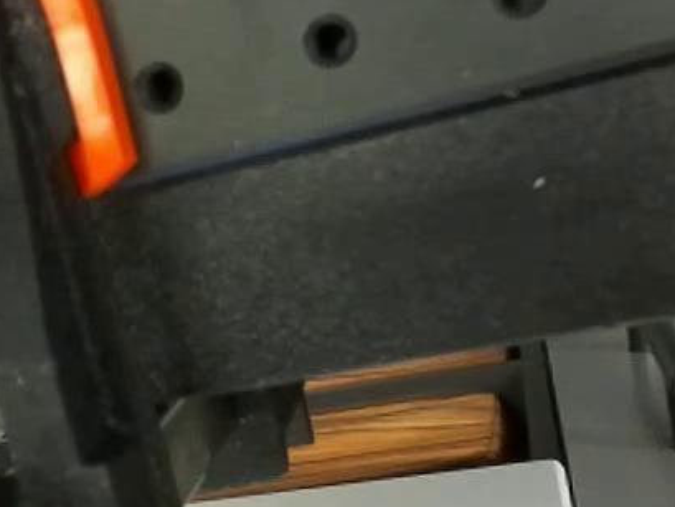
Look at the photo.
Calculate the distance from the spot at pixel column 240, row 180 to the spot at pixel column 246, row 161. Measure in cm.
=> 0.4 cm.
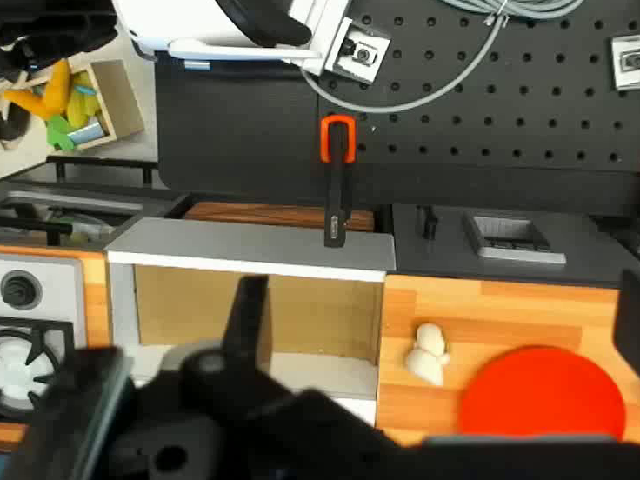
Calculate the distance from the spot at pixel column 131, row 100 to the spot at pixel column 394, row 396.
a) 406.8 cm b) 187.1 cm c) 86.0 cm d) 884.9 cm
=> c
